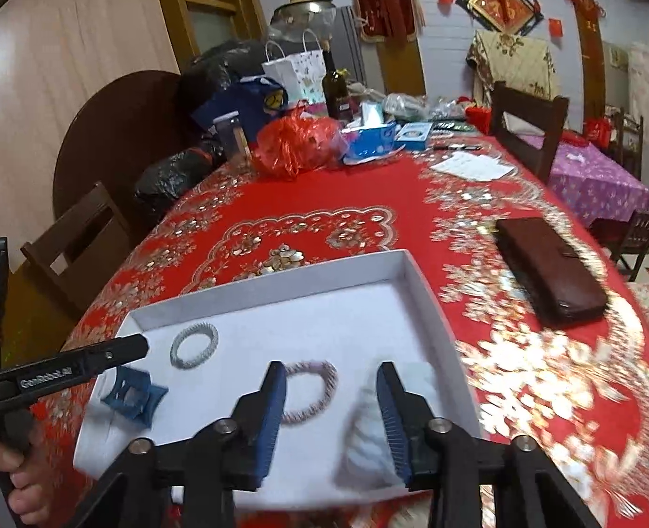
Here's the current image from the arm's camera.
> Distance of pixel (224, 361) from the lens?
Pixel (224, 361) sits about 10.0 in away.
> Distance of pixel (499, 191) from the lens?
Pixel (499, 191) sits about 16.3 in away.
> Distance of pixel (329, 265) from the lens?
Pixel (329, 265) sits about 11.3 in away.
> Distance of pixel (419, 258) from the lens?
Pixel (419, 258) sits about 12.5 in away.
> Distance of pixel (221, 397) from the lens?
Pixel (221, 397) sits about 8.7 in away.
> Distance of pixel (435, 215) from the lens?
Pixel (435, 215) sits about 15.1 in away.
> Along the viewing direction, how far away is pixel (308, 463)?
6.5 in.
